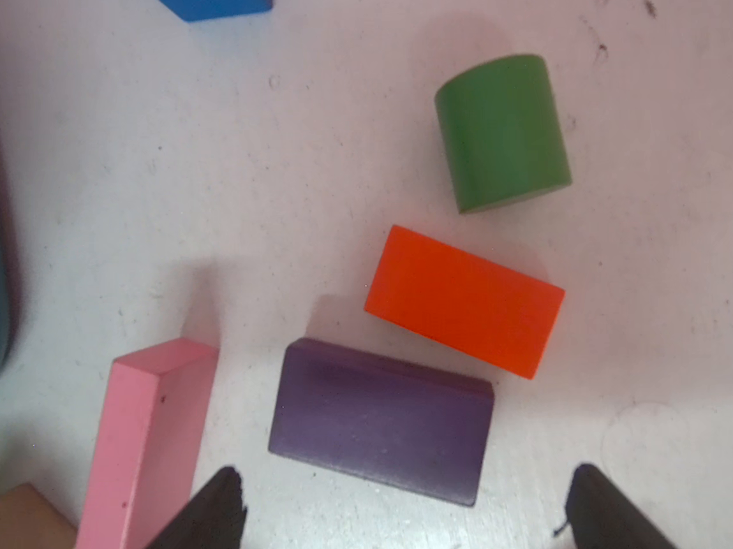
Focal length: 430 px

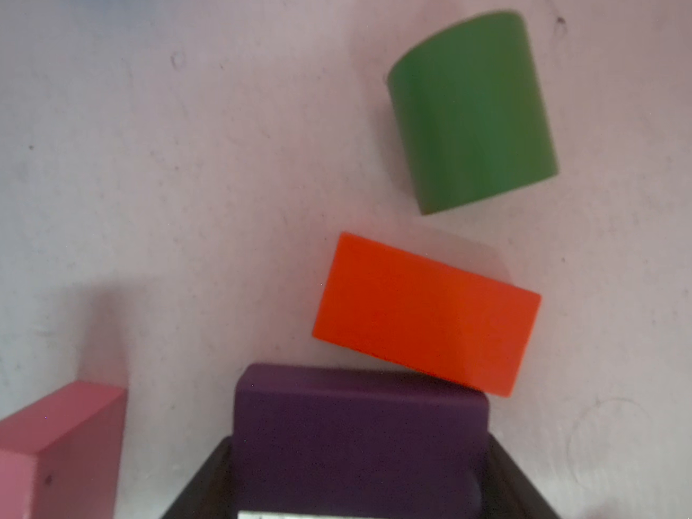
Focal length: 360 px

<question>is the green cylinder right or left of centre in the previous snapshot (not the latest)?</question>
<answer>right</answer>
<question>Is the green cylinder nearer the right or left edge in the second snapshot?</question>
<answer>right</answer>
